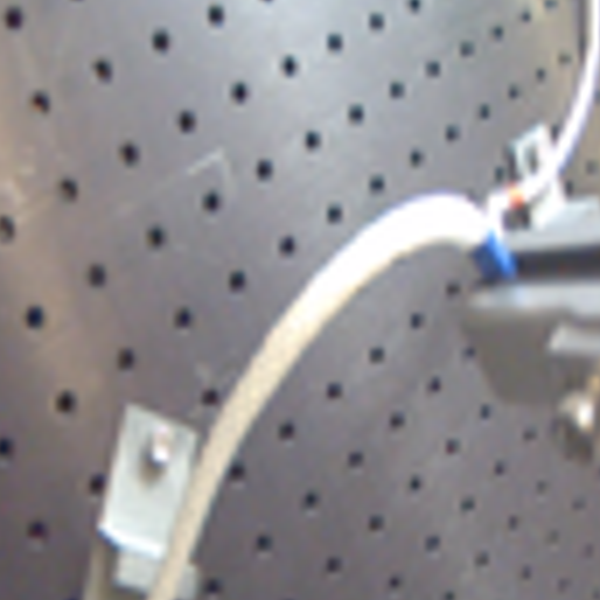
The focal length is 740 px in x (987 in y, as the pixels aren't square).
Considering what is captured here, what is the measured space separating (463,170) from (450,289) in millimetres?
43

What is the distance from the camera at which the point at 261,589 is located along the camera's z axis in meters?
0.28

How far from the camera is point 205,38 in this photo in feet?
0.88

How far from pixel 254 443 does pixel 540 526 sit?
0.573 ft

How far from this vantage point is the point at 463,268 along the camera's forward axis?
33.6 cm

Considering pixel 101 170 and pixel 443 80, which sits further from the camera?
pixel 443 80

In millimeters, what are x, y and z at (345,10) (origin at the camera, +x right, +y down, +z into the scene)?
(19, -93, 303)

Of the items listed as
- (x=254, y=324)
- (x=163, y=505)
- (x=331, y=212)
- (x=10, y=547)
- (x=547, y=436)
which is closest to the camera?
(x=10, y=547)

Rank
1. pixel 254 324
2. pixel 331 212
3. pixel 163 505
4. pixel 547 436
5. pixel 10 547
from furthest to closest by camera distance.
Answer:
pixel 547 436, pixel 331 212, pixel 254 324, pixel 163 505, pixel 10 547

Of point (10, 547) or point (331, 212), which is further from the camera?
point (331, 212)

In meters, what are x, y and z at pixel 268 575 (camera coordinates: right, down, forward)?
(-0.013, 0.082, 0.282)

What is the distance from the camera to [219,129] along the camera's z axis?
0.27 metres

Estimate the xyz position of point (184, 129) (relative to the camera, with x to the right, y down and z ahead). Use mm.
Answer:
(-45, -50, 280)

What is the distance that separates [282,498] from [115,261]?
0.315 ft

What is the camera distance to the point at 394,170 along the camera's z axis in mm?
315

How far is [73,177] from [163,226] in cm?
3.6

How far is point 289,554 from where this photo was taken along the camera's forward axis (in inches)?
11.30

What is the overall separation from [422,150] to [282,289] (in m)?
0.09

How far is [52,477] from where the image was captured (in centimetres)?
23.9

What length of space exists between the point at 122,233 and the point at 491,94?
19.2 centimetres

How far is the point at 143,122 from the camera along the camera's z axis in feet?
0.84

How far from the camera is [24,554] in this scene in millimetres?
233

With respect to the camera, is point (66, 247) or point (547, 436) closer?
point (66, 247)
